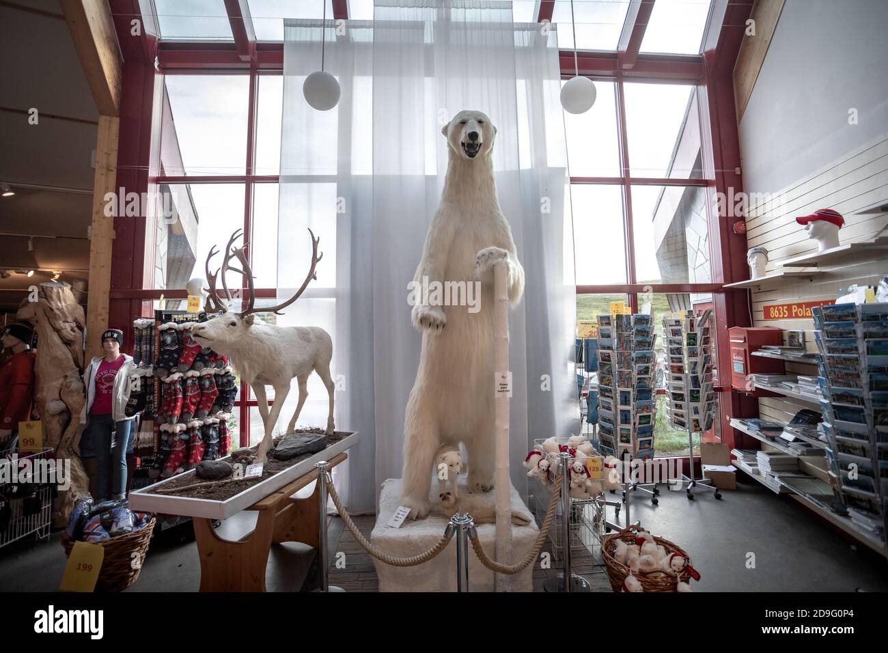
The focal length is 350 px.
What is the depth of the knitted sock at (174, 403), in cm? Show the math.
Opposite edges: (173, 376), (170, 424)
Physical span ≈ 36.9 cm
Span in pixels = √((173 − 170)² + (424 − 376)²) = 48 px
Distance = focal length × physical span ÷ span in pixels = 350 × 36.9 ÷ 48 = 269.1 cm
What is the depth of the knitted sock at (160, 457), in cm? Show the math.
Opposite edges: (167, 431), (155, 479)
Physical span ≈ 37.5 cm
Span in pixels = √((167 − 155)² + (479 − 431)²) = 49 px
Distance = focal length × physical span ÷ span in pixels = 350 × 37.5 ÷ 49 = 267.9 cm
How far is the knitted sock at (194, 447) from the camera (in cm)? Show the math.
Opposite edges: (196, 420), (194, 466)
Physical span ≈ 35.6 cm
Span in pixels = √((196 − 194)² + (466 − 420)²) = 46 px
Distance = focal length × physical span ÷ span in pixels = 350 × 35.6 ÷ 46 = 270.9 cm
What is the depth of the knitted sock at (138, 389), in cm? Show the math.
Opposite edges: (139, 367), (133, 416)
Physical span ≈ 38.7 cm
Span in pixels = √((139 − 133)² + (416 − 367)²) = 49 px
Distance = focal length × physical span ÷ span in pixels = 350 × 38.7 ÷ 49 = 276.4 cm
